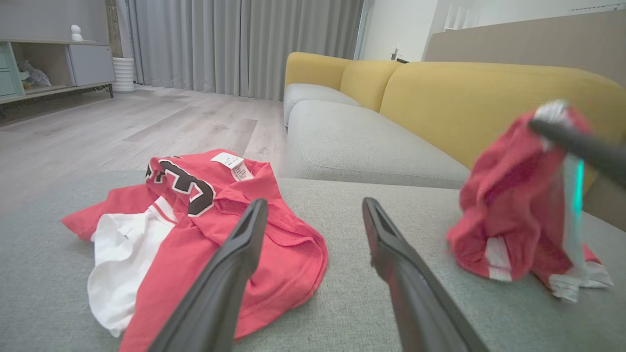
- how much further back is the point at (x=439, y=34) compared to the point at (x=74, y=190)
A: 12.7 cm
B: 27.0 cm
C: 57.6 cm
D: 122.8 cm
- D: 122.8 cm
- Work out how far the point at (x=453, y=106) is from the camera's viewpoint.
A: 12.8 cm
B: 94.0 cm
C: 48.4 cm
D: 24.9 cm
- B: 94.0 cm
- camera to the point at (x=248, y=95) distance pls
A: 346.4 cm
B: 556.7 cm
- A: 346.4 cm
